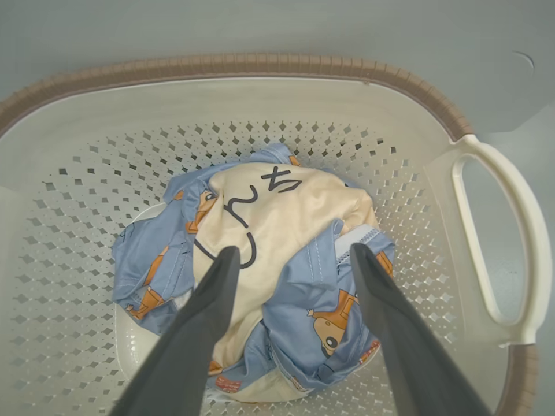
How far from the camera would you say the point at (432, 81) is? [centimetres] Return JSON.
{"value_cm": 20.2}
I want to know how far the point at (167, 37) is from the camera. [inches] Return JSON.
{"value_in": 6.0}
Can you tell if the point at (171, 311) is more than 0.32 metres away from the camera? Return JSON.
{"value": false}
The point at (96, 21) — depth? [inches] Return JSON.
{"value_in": 5.4}
